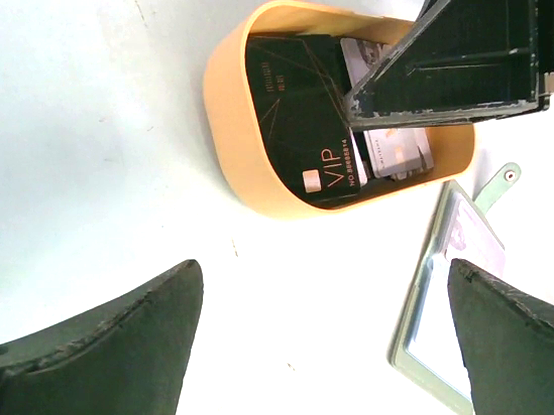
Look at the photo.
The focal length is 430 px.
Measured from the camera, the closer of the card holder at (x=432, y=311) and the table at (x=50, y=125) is the table.
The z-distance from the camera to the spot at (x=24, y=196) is 6.7 inches.
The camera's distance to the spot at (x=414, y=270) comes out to 11.8 inches.
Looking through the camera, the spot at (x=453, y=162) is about 11.8 inches away.
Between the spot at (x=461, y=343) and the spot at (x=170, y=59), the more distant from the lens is the spot at (x=170, y=59).
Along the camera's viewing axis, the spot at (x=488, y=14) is 6.9 inches out.
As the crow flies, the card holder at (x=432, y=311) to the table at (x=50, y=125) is 9.7 inches.
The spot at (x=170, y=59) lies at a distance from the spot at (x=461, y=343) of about 6.9 inches.
